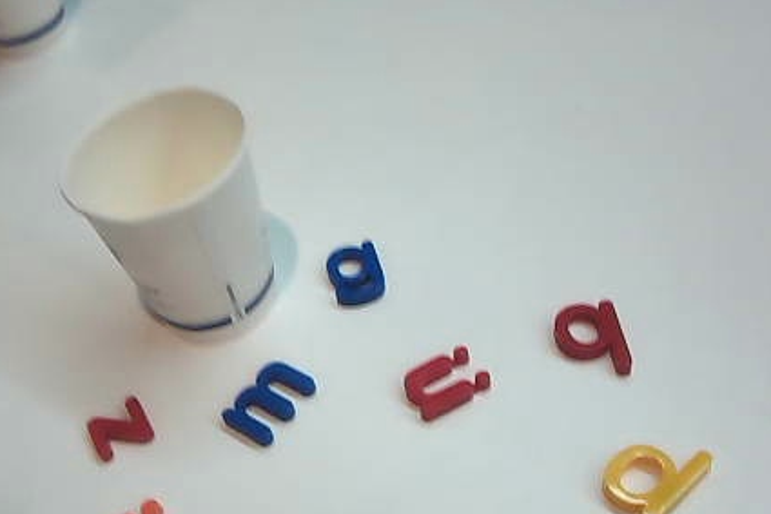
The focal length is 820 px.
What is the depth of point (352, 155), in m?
0.406
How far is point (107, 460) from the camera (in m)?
0.317
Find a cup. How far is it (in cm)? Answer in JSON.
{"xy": [171, 213], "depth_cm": 27.7}
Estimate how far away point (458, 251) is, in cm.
35.0
